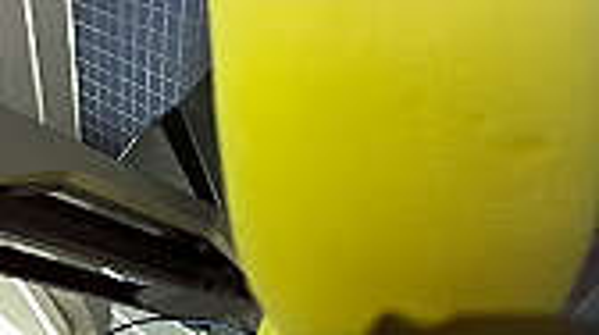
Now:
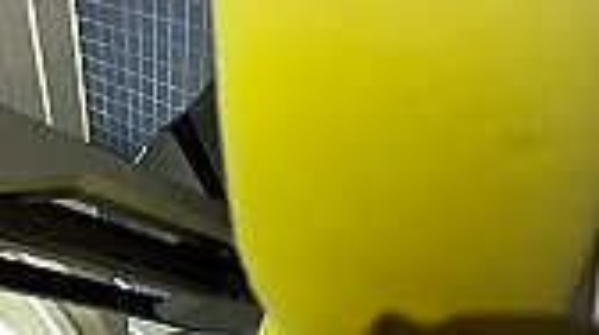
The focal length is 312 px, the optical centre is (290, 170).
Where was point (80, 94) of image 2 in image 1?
[73, 79]
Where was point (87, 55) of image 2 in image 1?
[81, 40]
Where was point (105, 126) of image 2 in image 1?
[96, 112]
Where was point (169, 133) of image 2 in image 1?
[159, 127]
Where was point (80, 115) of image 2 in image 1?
[72, 101]
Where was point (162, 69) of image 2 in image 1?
[154, 60]
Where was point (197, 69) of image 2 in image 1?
[190, 62]
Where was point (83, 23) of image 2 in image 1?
[79, 8]
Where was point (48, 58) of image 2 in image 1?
[41, 40]
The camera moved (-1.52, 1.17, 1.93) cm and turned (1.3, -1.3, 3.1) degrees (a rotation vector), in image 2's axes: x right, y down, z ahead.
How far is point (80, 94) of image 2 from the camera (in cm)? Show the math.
Match in image 1: (73, 79)
Lens distortion: small
Without the rotation = (73, 79) rotated by (-1.3, 1.3, -3.1) degrees = (80, 99)
Shift in y = 99 − 94 = 5 px, too small to triangulate
Estimated depth ≈ 99.9 cm
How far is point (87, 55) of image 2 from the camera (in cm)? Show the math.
Match in image 1: (81, 40)
Lens distortion: small
Without the rotation = (81, 40) rotated by (-1.3, 1.3, -3.1) degrees = (87, 61)
Shift in y = 61 − 55 = 6 px, too small to triangulate
Estimated depth ≈ 92.9 cm
